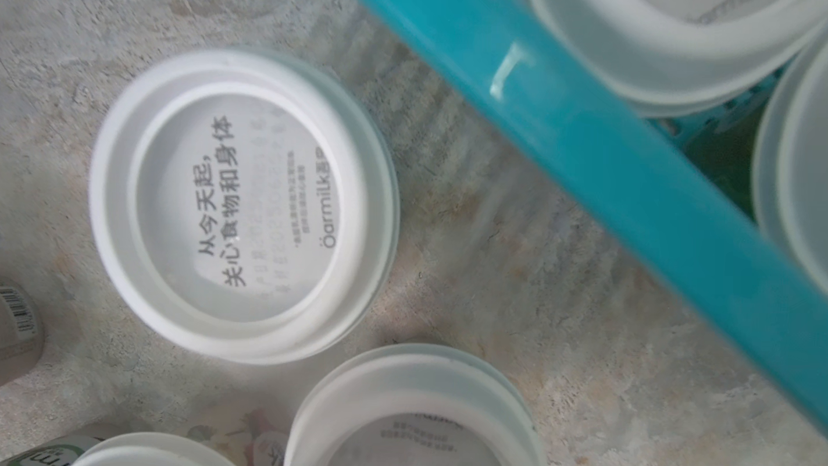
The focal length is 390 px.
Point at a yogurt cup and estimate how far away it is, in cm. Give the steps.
Pixel: (247, 202)
Edge pixels: (222, 358), (264, 53)
Apparent size = √((264 − 222)² + (358 − 53)²) = 308 px
Real size ≈ 6.8 cm
Depth = focal length × real size ÷ apparent size = 390 × 6.8 ÷ 308 = 8.6 cm
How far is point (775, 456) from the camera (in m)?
0.171
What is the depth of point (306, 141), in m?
0.092
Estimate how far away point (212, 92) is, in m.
0.087
